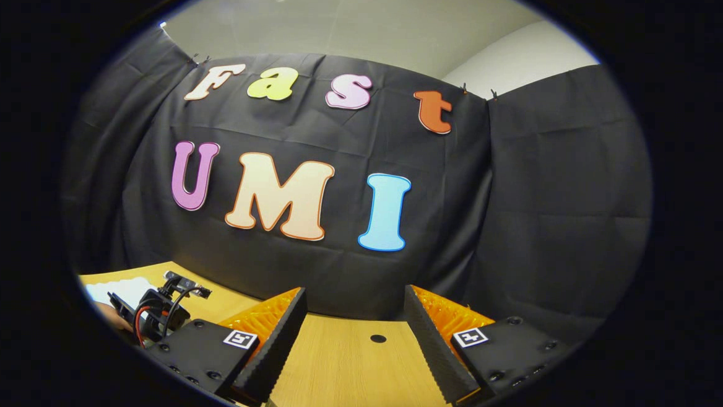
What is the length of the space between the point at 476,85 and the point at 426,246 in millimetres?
1764

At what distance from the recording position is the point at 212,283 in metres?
0.579

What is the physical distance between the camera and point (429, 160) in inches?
30.03

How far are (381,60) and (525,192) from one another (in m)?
2.380

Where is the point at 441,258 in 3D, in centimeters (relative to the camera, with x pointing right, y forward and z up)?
(32.6, 72.9, -25.4)

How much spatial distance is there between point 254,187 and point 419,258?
66.9 cm

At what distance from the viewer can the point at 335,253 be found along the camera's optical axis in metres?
0.646

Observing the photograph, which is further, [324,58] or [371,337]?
[324,58]

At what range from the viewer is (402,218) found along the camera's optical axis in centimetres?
70.5

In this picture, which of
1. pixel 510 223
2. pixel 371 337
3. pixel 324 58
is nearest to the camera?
pixel 371 337

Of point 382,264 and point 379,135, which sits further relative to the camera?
point 379,135

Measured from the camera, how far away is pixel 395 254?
2.224 feet

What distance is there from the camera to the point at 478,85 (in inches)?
49.78

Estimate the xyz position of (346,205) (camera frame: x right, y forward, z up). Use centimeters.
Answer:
(-5.0, 68.5, -1.0)

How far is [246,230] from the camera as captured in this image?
0.601 m

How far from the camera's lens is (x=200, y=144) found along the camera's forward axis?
1.901 ft

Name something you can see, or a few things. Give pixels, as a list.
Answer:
- suitcase (125, 289)

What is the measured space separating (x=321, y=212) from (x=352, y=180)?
0.561ft
